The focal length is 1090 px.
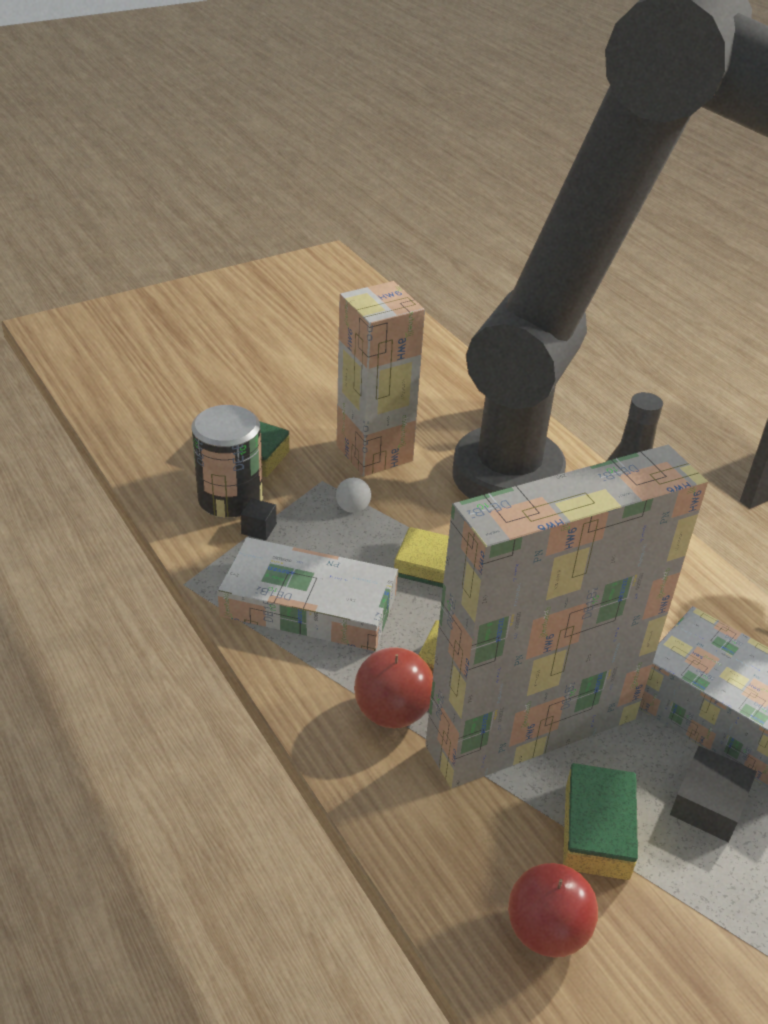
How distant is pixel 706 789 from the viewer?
94.0 cm

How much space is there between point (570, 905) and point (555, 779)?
170 mm

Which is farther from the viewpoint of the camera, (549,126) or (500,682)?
(549,126)

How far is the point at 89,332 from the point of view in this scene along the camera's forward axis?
4.963 feet

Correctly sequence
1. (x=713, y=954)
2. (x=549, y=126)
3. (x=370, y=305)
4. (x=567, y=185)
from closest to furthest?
(x=713, y=954)
(x=567, y=185)
(x=370, y=305)
(x=549, y=126)

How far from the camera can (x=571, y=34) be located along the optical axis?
5017 millimetres

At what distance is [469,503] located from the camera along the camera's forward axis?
810mm

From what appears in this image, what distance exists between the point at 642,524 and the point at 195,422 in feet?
1.765

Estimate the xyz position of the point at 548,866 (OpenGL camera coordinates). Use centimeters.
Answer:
(12.8, -27.6, -84.7)

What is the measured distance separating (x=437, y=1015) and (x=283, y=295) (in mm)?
1068

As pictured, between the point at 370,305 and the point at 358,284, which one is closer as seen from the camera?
the point at 370,305

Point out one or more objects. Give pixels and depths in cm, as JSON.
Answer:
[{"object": "can", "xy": [227, 459], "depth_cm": 116.9}]

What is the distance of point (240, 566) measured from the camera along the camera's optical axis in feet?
3.658

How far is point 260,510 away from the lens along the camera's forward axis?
3.920 feet

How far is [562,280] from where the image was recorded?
3.540ft

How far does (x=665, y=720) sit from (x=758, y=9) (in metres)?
5.443

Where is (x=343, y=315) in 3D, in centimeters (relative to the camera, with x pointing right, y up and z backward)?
(-4.5, 21.9, -121.1)

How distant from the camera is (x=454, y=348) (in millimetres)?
1523
